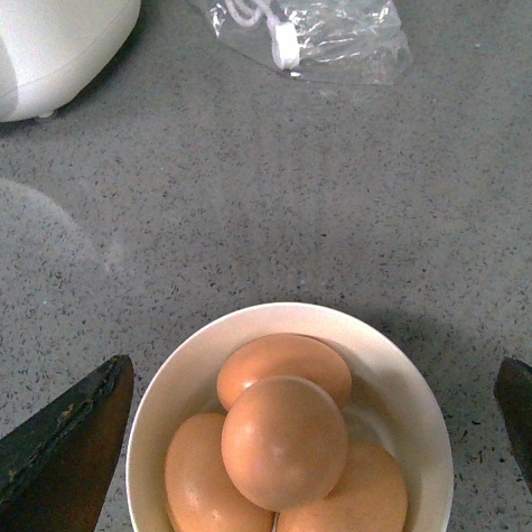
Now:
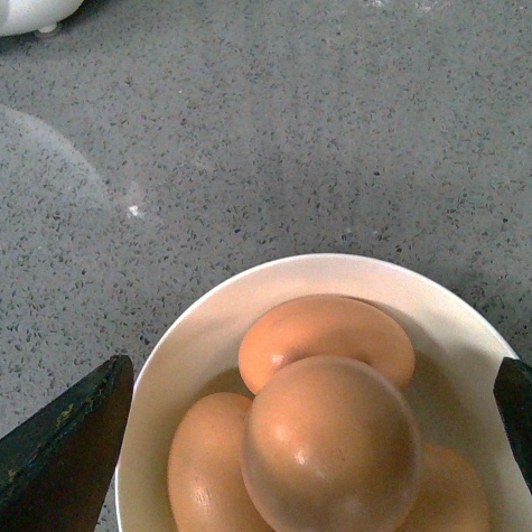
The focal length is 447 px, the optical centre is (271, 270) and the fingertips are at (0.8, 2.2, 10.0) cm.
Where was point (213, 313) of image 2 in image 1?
[195, 351]
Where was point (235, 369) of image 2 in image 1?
[215, 394]
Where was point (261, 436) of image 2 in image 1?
[234, 432]
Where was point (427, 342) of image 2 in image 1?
[361, 368]
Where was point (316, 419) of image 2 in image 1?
[272, 417]
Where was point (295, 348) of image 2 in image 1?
[259, 374]
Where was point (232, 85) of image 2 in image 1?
[205, 163]
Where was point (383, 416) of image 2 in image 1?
[320, 413]
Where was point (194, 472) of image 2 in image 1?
[185, 473]
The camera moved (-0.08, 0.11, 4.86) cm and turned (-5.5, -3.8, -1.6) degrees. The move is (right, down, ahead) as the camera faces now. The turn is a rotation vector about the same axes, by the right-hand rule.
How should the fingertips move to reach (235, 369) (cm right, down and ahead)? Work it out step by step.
Match in image 1: (215, 394)
Lens distortion: small
With the camera's turn undone = (215, 394) rotated by (5.5, 3.8, 1.6) degrees = (243, 347)
Shift in y = 347 - 369 = -22 px
Pixels from centre = 347 - 270 = 77 px
Depth = (focal length * move down - pixels from centre * move ahead) / shift = (447 * 0.11 - 77 * 4.86) / (-22) = (49.17 - 374.22) / (-22) = -325.05 / (-22) = 14.8 cm
Right of the camera = (x - centre x) * depth / focal length = (235 - 271) * 14.8 / 447 = -1.2 cm
Down from the camera = (y - centre y) * depth / focal length = (369 - 270) * 14.8 / 447 = 3.3 cm
Offset = (right, down, depth) - fingertips = (-1.2, 3.3, 14.8) - (0.8, 2.2, 10.0) = (-2.0, 1.1, 4.8) cm
Is that point where the fingertips would close? no
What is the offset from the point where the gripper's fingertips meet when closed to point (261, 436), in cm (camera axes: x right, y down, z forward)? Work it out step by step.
Match in image 1: (234, 432)
Lens distortion: small
With the camera's turn undone = (234, 432) rotated by (5.5, 3.8, 1.6) degrees = (261, 384)
Shift in y = 384 - 436 = -52 px
Pixels from centre = 384 - 270 = 114 px
Depth = (focal length * move down - pixels from centre * move ahead) / shift = (447 * 0.11 - 114 * 4.86) / (-52) = (49.17 - 554.04) / (-52) = -504.87 / (-52) = 9.7 cm
Right of the camera = (x - centre x) * depth / focal length = (261 - 271) * 9.7 / 447 = -0.2 cm
Down from the camera = (y - centre y) * depth / focal length = (436 - 270) * 9.7 / 447 = 3.6 cm
Offset = (right, down, depth) - fingertips = (-0.2, 3.6, 9.7) - (0.8, 2.2, 10.0) = (-1.0, 1.4, -0.3) cm
Is that point where the fingertips would close? maybe
